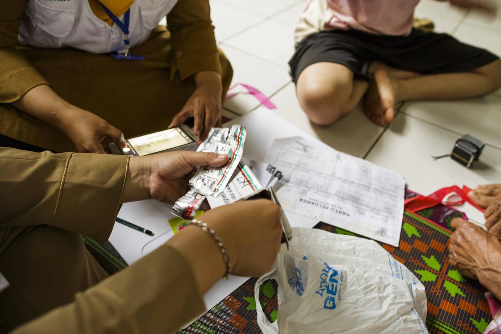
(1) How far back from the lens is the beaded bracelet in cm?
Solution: 51.0 cm
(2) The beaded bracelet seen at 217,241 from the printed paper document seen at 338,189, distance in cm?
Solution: 41.2 cm
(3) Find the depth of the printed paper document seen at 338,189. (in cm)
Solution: 87.1 cm
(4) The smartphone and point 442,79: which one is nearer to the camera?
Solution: the smartphone
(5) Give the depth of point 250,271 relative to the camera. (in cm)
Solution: 54.3 cm
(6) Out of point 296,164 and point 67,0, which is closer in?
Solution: point 67,0
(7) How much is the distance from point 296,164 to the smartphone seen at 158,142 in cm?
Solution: 26.5 cm
